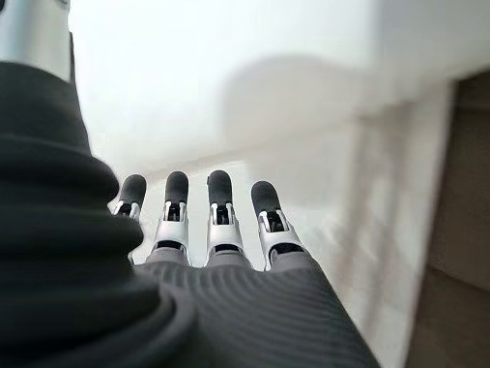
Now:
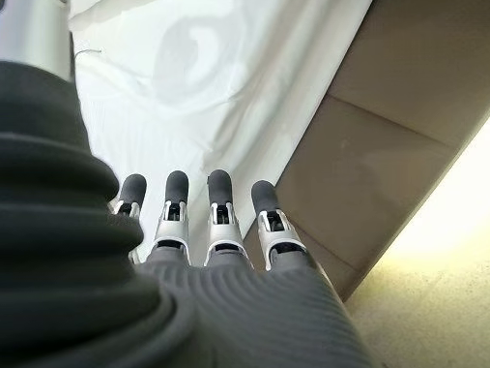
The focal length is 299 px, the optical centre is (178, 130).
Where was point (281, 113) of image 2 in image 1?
[385, 272]
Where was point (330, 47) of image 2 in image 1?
[413, 188]
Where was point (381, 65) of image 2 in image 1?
[484, 201]
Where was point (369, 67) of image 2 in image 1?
[470, 204]
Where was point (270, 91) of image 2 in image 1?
[365, 251]
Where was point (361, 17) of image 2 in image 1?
[436, 152]
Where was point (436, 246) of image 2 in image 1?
out of view
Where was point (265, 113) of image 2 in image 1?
[367, 278]
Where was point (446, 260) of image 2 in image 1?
out of view
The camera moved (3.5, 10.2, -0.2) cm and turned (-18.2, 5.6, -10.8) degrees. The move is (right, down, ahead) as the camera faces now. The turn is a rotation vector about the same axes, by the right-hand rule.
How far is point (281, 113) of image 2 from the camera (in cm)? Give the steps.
Same point in image 1: (385, 272)
Lens distortion: too large to triangulate
Depth ≈ 41.7 cm
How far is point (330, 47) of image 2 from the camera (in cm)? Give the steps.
Same point in image 1: (413, 188)
Lens distortion: too large to triangulate
Depth ≈ 39.9 cm
